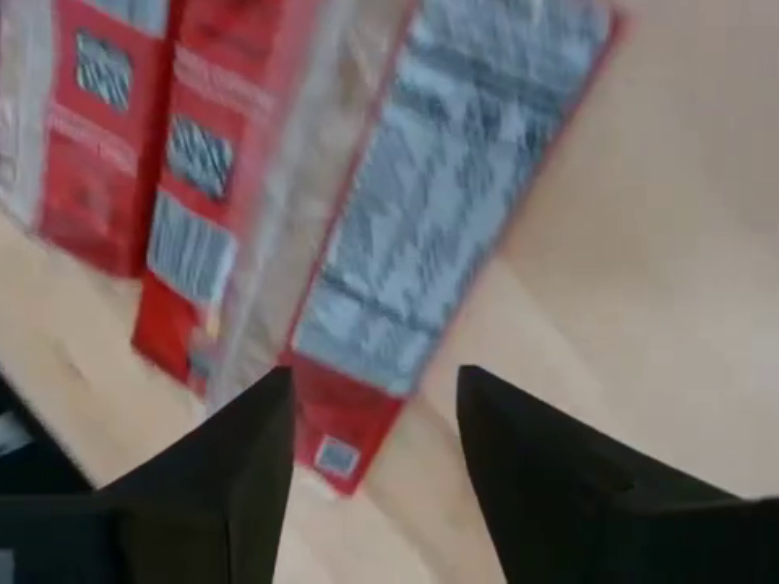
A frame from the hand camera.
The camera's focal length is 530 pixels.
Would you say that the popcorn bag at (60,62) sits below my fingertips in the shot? no
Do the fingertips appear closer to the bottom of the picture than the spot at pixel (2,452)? no
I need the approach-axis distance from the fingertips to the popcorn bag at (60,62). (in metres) 0.085 metres
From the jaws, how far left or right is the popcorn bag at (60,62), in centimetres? left by 9.7 centimetres
